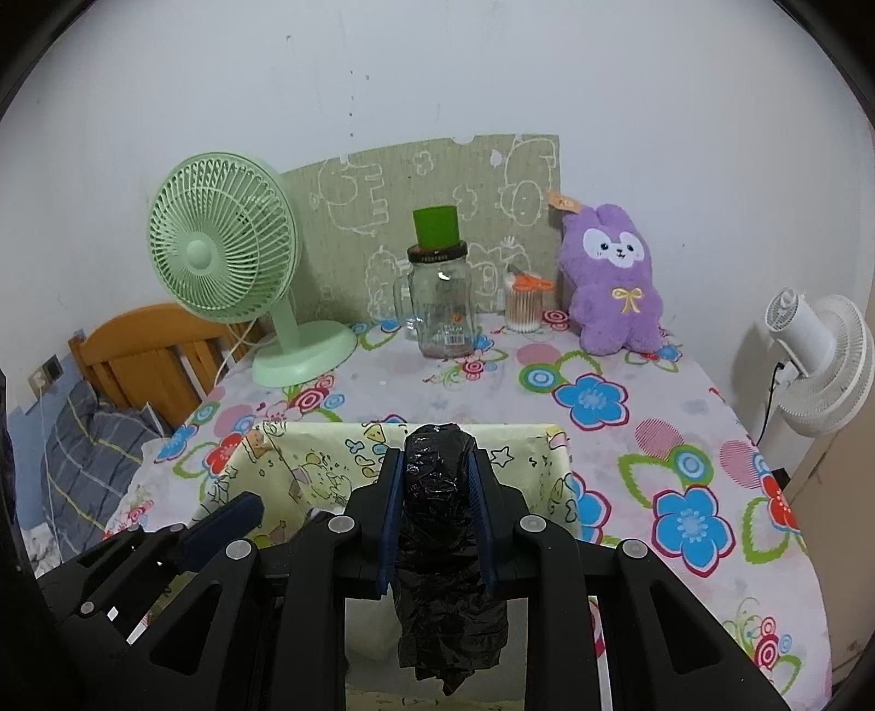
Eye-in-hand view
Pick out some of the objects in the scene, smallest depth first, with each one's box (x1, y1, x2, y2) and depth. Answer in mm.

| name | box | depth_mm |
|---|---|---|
| green fan | [149, 153, 357, 387] | 283 |
| purple plush toy | [559, 205, 663, 356] | 366 |
| glass mason jar | [393, 241, 476, 359] | 389 |
| cotton swab container | [504, 271, 552, 333] | 436 |

